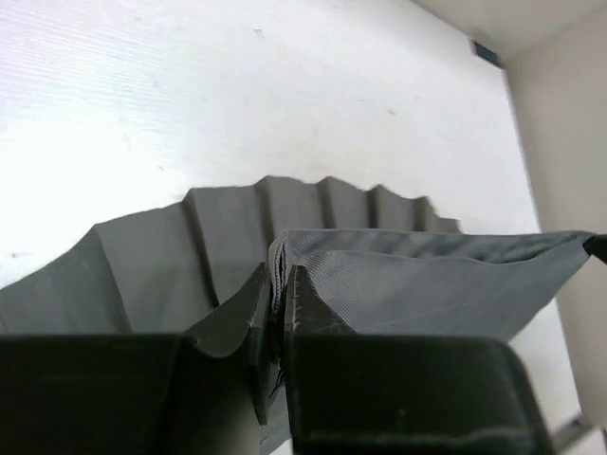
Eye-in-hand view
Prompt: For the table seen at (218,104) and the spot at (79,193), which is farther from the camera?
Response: the table seen at (218,104)

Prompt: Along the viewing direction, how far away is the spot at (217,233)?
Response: about 11.4 inches

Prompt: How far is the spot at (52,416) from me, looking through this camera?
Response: about 1.2 inches

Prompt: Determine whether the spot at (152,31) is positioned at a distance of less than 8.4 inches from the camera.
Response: no

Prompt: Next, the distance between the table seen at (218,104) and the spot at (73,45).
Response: about 4.6 inches

